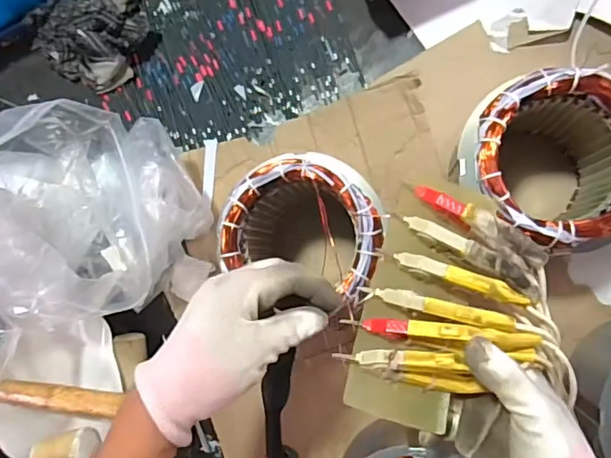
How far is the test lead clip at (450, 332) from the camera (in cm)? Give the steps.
Endpoints: (358, 325), (542, 342)
True size ~ 12.4 cm
Size in the image = sqrt((542 - 358)**2 + (342 - 325)**2) = 185 px
Focal length ~ 530 px
Distance = focal length * true size / size in the image = 530 * 12.4 / 185 = 35.5 cm
